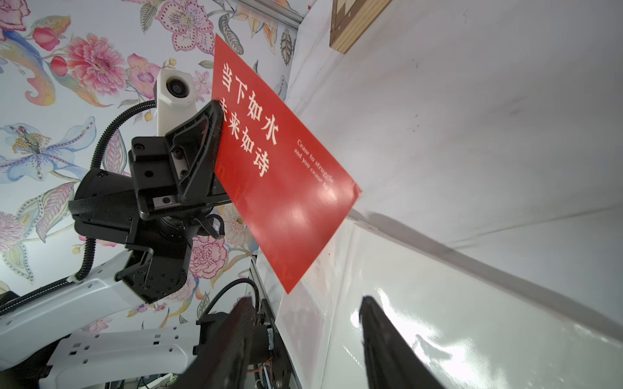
Can you tell how far the point at <375, 277> is from the camera?
21.7 cm.
What is the distance between the camera and the point at <73, 291>?
25.7 cm.
What is the direct line distance between the point at <229, 301> and the point at <373, 166>?
70.0 cm.
the depth at the point at <228, 78>?
14.7 cm.
At what distance from the camera does the point at <229, 301> appear?
73.7 cm.
